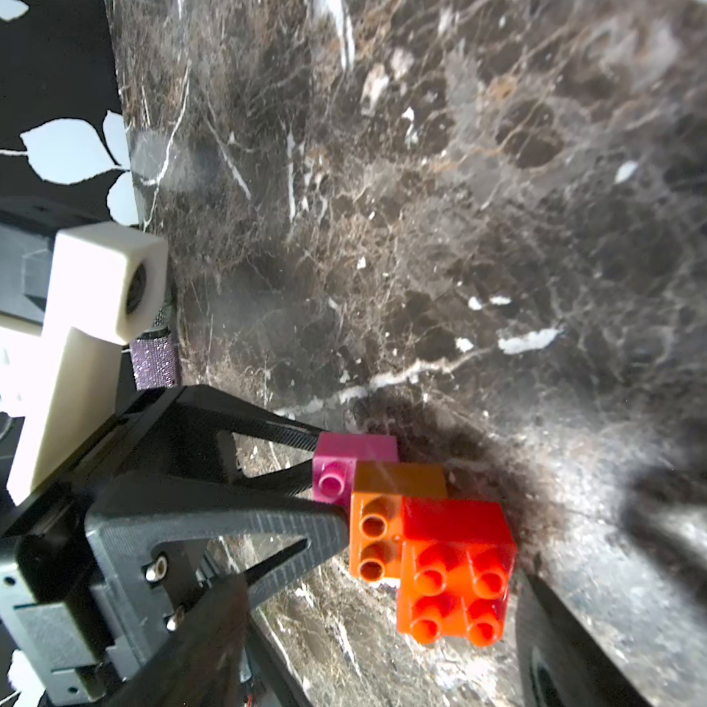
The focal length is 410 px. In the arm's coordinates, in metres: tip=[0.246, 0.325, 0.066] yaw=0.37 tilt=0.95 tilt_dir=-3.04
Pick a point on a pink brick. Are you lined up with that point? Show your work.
Pink brick: at (355, 451)
Spot straight below the gripper: (473, 531)
Offset right in the picture ≈ -0.054 m
Offset up in the picture ≈ 0.002 m
Picture right, in the arm's axes = (cos(yaw), sin(yaw)) = (cos(0.37), sin(0.37)) = (0.932, 0.362)
Picture up, in the arm's axes = (-sin(yaw), cos(yaw)) = (-0.362, 0.932)
Move = offset right × picture right + offset up × picture up = -0.054 × (0.932, 0.362) + 0.002 × (-0.362, 0.932) = (-0.051, -0.018) m
Goal = tip + move = (0.246, 0.325) + (-0.051, -0.018) = (0.195, 0.307) m
Distance to move = √((-0.051)² + (-0.018)²) = 0.054 m
Lined up (within 0.02 m)? 0.054 ≥ 0.02, so no
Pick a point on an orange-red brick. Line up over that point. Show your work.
Orange-red brick: at (454, 566)
Spot straight below the gripper: (473, 531)
Offset right in the picture ≈ -0.001 m
Offset up in the picture ≈ -0.009 m
Picture right, in the arm's axes = (cos(yaw), sin(yaw)) = (cos(0.37), sin(0.37)) = (0.932, 0.362)
Picture up, in the arm's axes = (-sin(yaw), cos(yaw)) = (-0.362, 0.932)
Move = offset right × picture right + offset up × picture up = -0.001 × (0.932, 0.362) + (-0.009) × (-0.362, 0.932) = (0.002, -0.009) m
Goal = tip + move = (0.246, 0.325) + (0.002, -0.009) = (0.248, 0.316) m
Distance to move = √(0.002² + (-0.009)²) = 0.009 m
Lined up before the move (within 0.02 m)? 0.009 < 0.02, so yes
